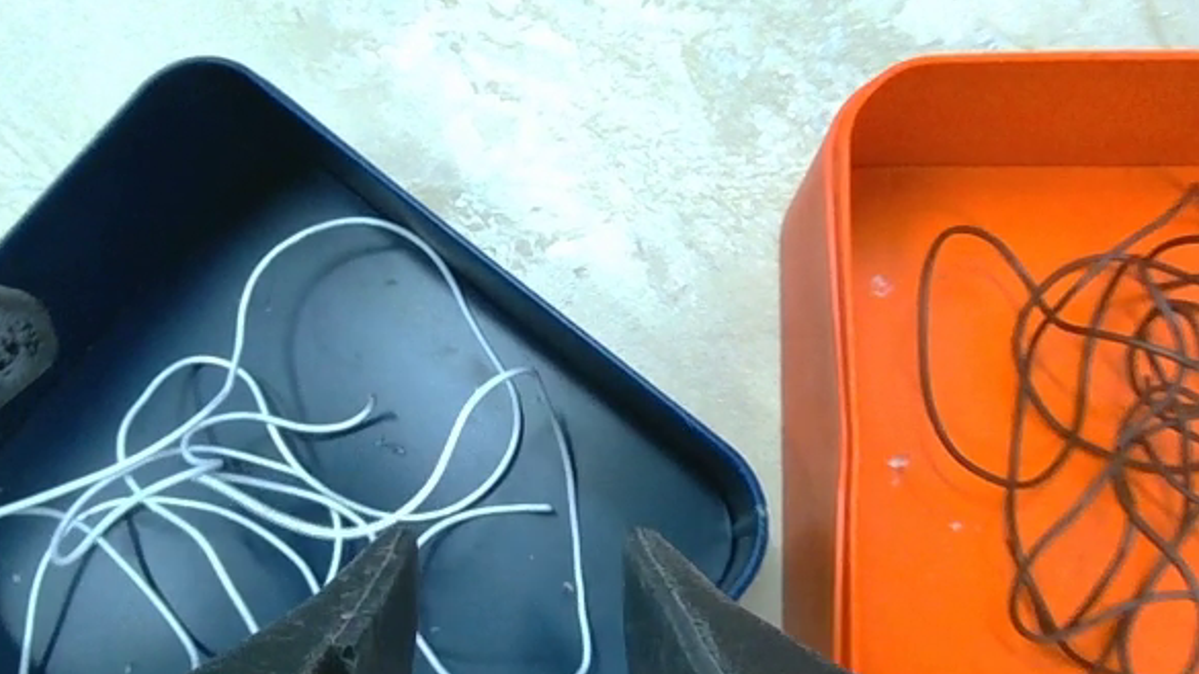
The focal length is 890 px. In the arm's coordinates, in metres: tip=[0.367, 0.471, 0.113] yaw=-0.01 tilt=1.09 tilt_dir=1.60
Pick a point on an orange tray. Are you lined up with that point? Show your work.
Orange tray: at (814, 357)
Going straight down, the gripper lands at: (549, 576)
Gap right in the picture ≈ 0.066 m
Gap up in the picture ≈ 0.050 m
Picture right, in the arm's axes = (cos(yaw), sin(yaw)) = (cos(-0.01), sin(-0.01)) = (1.000, -0.010)
Picture up, in the arm's axes = (-sin(yaw), cos(yaw)) = (0.010, 1.000)
Move = gap right * picture right + gap up * picture up = 0.066 * (1.000, -0.010) + 0.050 * (0.010, 1.000) = (0.067, 0.049) m
New position = tip + move = (0.367, 0.471) + (0.067, 0.049) = (0.434, 0.520) m
Length of the move = sqrt(0.067^2 + 0.049^2) = 0.083 m
Lined up (within 0.02 m)? 0.083 >= 0.02, so no
